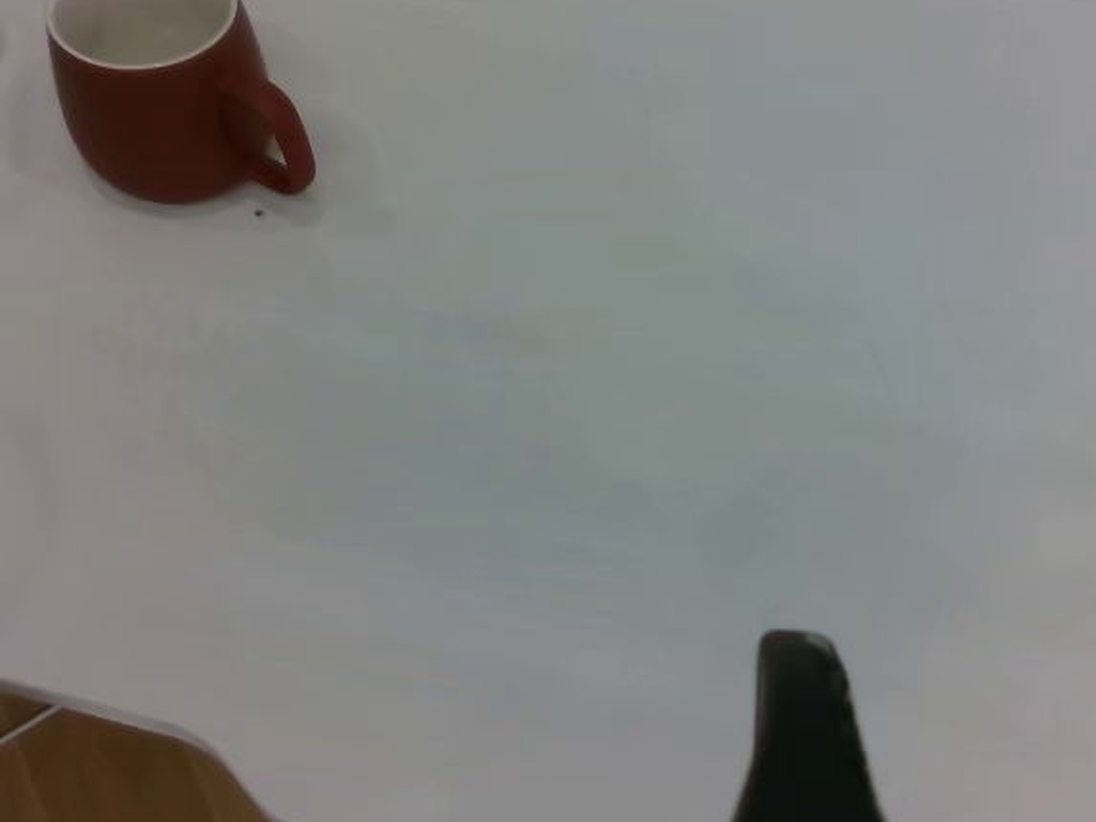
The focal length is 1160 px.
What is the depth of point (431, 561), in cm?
48.7
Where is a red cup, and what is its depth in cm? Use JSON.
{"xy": [173, 106], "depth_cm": 51.3}
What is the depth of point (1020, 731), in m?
0.472
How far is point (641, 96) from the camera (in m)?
0.634
